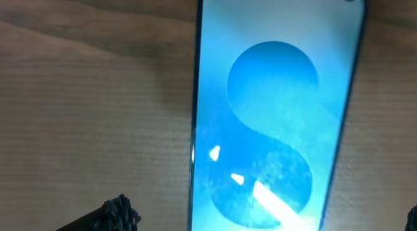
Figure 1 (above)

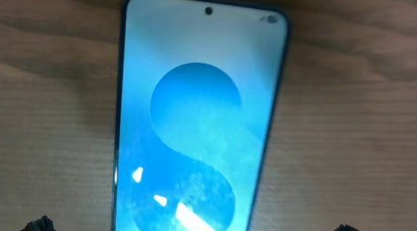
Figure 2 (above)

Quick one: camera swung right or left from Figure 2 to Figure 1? left
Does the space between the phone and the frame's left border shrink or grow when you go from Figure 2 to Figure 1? grow
